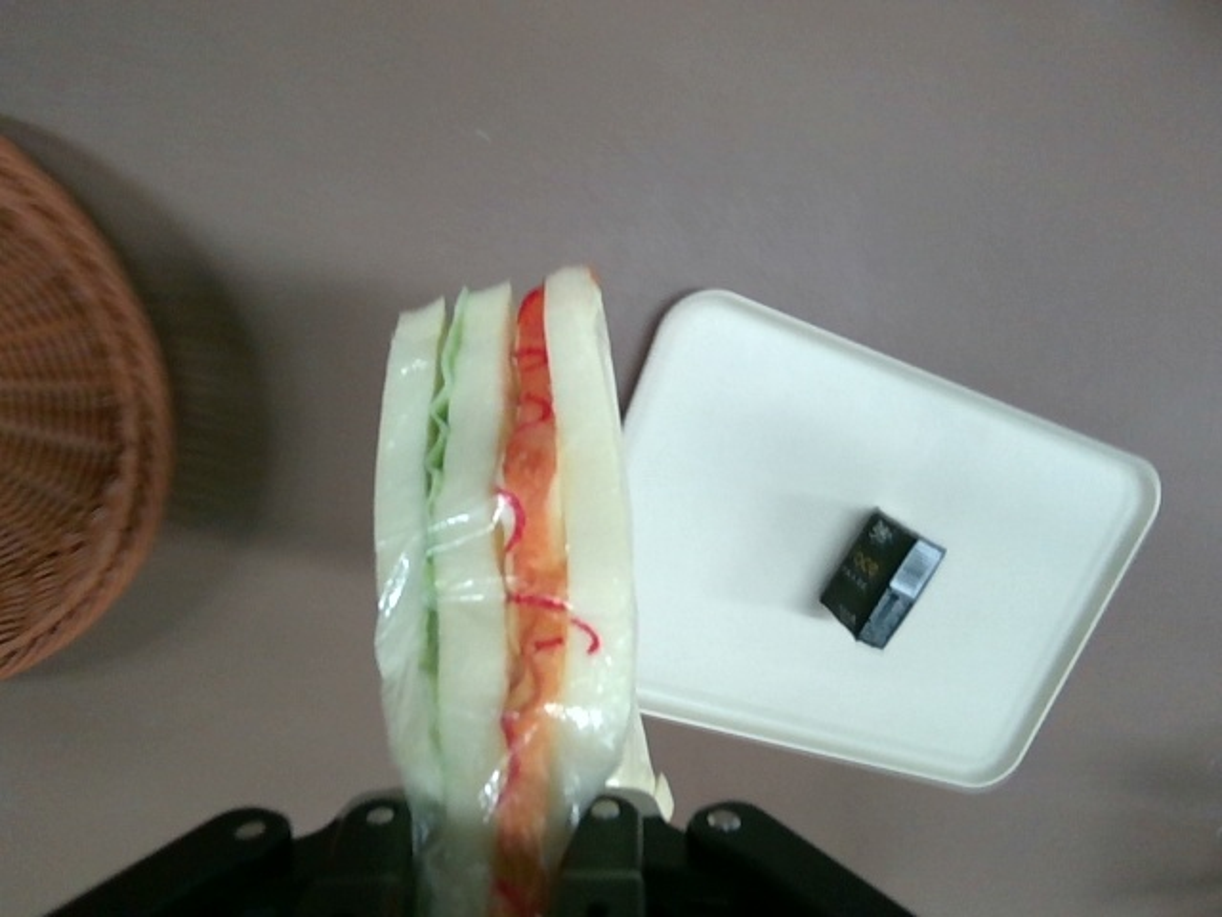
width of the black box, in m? ~0.053 meters
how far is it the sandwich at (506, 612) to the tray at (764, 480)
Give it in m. ~0.360 meters
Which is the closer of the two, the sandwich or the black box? The sandwich
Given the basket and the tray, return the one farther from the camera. The tray
